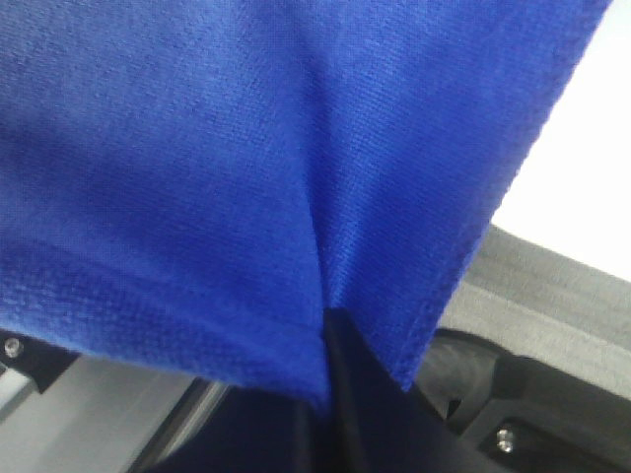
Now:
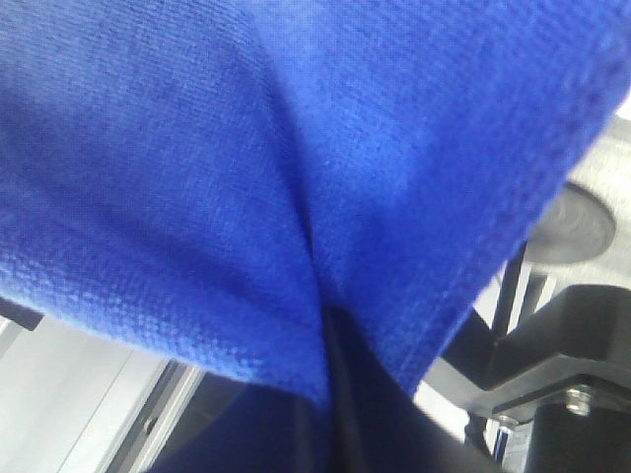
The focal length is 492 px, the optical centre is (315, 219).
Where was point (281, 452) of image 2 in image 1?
on the gripper
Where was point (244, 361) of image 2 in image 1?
moved
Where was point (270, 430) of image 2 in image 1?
on the gripper
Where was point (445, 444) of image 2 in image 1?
on the gripper
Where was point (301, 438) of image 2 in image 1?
on the gripper
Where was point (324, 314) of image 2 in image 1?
on the gripper
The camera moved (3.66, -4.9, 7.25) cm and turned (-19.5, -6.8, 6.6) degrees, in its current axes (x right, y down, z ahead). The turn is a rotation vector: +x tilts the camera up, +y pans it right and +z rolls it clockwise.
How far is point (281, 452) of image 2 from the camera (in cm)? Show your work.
In image 1: it moves with the camera, so can't triangulate
Depth ~ 6.4 cm
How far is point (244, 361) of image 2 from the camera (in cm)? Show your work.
In image 1: it moved, so can't triangulate
Depth ~ 8.3 cm
